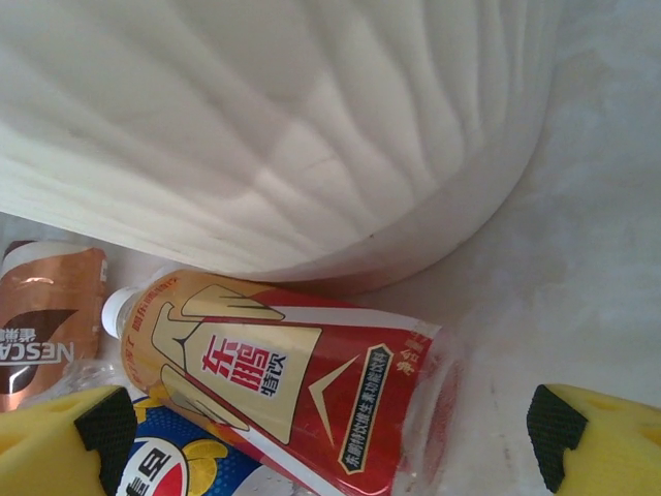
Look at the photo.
Between the point at (575, 151) and the red-and-gold bottle near (289, 393), the one more in the foreground is the red-and-gold bottle near (289, 393).
The Euclidean distance from the point at (575, 151) to the bin wall near (289, 134) measures 15.7 centimetres.
The camera sees the bin wall near (289, 134) at a depth of 7.9 centimetres.
Looking through the camera, the point at (362, 265) is about 16.1 centimetres away.
